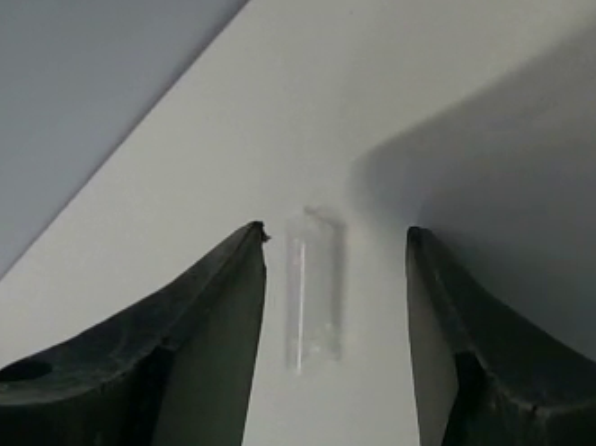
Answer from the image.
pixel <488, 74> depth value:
4.9 inches
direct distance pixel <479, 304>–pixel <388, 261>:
2.4 inches
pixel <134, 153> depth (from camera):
9.6 inches
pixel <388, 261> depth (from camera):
6.3 inches
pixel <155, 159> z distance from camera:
9.2 inches
